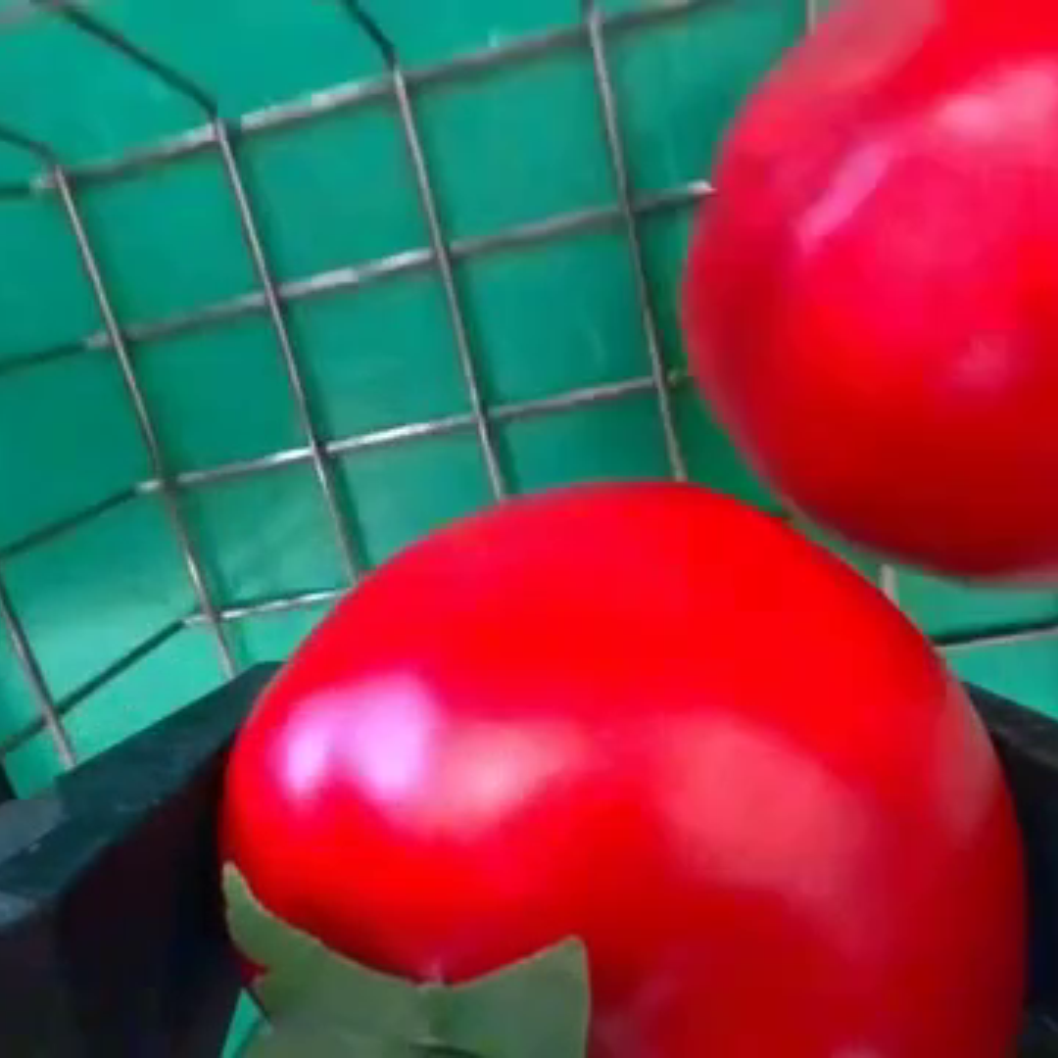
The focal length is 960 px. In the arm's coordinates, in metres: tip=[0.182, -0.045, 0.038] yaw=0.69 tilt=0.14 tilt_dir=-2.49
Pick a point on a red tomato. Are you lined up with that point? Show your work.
Red tomato: pixel (621, 780)
Where the gripper would land: (595, 704)
Offset right in the image ≈ 0.002 m
Offset up in the image ≈ 0.019 m (measured parallel to the ground, though from here the point appears below the landing spot)
Image right, in the arm's axes = (cos(yaw), sin(yaw)) = (cos(0.69), sin(0.69)) = (0.771, 0.637)
Image up, in the arm's axes = (-sin(yaw), cos(yaw)) = (-0.637, 0.771)
Move = offset right * image right + offset up * image up = 0.002 * (0.771, 0.637) + 0.019 * (-0.637, 0.771) = (-0.011, 0.016) m
Target = tip + move = (0.182, -0.045) + (-0.011, 0.016) = (0.171, -0.029) m
Length of the move = sqrt((-0.011)^2 + 0.016^2) = 0.019 m
Lined up (within 0.02 m)? 0.019 < 0.02, so yes
